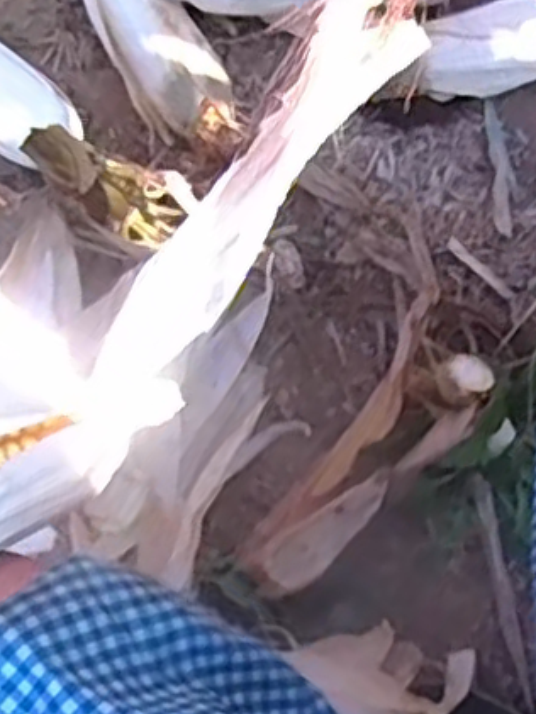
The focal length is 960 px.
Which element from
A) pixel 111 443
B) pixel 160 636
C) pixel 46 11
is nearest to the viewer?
pixel 160 636

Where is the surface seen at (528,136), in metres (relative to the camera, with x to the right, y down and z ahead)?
(0.221, -0.188, 0.787)

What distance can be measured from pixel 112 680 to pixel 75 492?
0.07 metres

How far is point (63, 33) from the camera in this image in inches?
33.58

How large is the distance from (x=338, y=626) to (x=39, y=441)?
0.45 m

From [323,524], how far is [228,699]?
0.37 m

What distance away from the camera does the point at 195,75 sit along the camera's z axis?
2.485 feet

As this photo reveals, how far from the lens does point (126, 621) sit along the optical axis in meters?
0.31

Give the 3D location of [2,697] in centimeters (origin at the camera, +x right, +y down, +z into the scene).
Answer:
(-7.1, 9.2, 28.2)

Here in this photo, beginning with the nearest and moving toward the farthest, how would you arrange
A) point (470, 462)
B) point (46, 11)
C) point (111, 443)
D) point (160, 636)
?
point (160, 636), point (111, 443), point (470, 462), point (46, 11)

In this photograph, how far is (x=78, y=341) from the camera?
71.3 centimetres

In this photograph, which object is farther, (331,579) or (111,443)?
(331,579)

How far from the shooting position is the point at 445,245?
0.76 m

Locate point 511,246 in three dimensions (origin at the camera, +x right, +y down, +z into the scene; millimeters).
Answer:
(196, -89, 754)

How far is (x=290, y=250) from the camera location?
30.71 inches

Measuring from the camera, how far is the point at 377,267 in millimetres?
776

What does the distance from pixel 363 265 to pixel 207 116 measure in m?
0.17

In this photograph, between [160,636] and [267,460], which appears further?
[267,460]

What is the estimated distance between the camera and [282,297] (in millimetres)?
782

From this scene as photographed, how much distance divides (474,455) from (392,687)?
0.579 feet

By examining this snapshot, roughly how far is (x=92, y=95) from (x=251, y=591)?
45.8 cm

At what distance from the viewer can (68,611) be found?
0.977 ft

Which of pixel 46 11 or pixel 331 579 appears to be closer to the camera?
pixel 331 579
